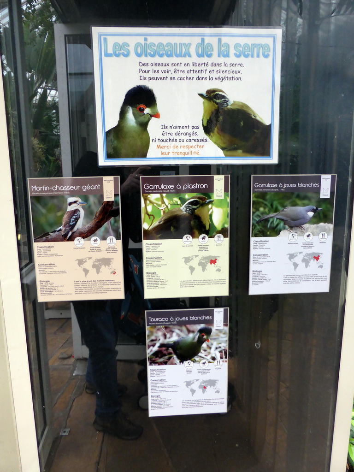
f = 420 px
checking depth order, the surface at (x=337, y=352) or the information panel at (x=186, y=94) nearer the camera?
The information panel at (x=186, y=94).
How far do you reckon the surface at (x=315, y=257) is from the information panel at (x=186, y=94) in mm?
504 mm.
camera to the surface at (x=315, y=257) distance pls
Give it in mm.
1049 mm.
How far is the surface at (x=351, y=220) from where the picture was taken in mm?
1048 mm.
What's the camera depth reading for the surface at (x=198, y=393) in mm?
1089 mm.
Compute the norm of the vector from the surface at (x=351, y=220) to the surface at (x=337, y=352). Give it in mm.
347 mm.
